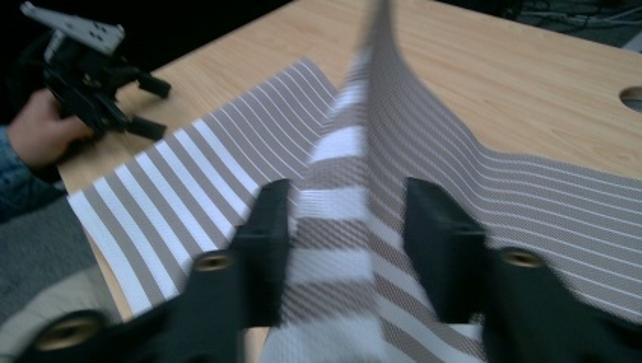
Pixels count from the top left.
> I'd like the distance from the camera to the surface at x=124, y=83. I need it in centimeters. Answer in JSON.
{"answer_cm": 42.6}
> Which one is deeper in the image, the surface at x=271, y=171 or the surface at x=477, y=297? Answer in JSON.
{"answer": "surface at x=271, y=171"}
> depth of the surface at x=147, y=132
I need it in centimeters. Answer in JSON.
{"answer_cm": 39.6}
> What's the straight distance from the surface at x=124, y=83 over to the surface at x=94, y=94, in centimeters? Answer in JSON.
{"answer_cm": 6.0}
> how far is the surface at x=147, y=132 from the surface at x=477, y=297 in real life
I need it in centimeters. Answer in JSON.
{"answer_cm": 41.3}
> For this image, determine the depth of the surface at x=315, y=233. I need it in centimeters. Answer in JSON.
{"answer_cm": 10.1}
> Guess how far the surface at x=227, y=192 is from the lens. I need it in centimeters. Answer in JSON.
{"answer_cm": 33.5}
